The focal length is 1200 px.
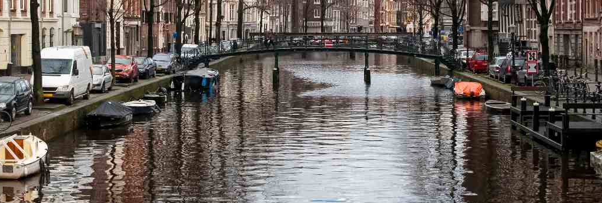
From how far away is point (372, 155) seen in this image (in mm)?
36855

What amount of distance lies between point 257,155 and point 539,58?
45.0m

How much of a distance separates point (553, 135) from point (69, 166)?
1550cm

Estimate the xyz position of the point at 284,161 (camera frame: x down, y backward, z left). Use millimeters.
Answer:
(1750, -34996, 487)

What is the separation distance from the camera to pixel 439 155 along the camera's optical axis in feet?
121

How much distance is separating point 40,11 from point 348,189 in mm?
44565

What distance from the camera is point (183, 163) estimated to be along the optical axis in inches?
1363

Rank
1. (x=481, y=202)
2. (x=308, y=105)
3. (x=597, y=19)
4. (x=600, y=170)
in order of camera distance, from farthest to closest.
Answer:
(x=597, y=19)
(x=308, y=105)
(x=600, y=170)
(x=481, y=202)

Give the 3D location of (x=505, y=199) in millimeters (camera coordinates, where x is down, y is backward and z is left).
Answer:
(2274, -28169, -4745)

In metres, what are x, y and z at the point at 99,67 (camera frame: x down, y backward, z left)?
(-1.56, -55.39, 9.33)

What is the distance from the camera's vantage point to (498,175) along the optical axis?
106 ft

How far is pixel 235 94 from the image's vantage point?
6642 cm

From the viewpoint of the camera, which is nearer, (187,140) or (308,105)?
(187,140)

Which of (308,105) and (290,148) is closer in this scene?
(290,148)

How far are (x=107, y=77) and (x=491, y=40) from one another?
1258 inches

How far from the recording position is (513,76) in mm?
62430

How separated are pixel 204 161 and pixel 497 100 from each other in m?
28.1

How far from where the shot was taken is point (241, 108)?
56.5 metres

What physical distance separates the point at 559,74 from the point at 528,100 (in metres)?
8.35

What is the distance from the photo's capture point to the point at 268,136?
42568 millimetres

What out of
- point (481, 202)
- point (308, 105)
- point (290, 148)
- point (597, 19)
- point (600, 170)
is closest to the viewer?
point (481, 202)

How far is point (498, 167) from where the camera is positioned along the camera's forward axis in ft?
112
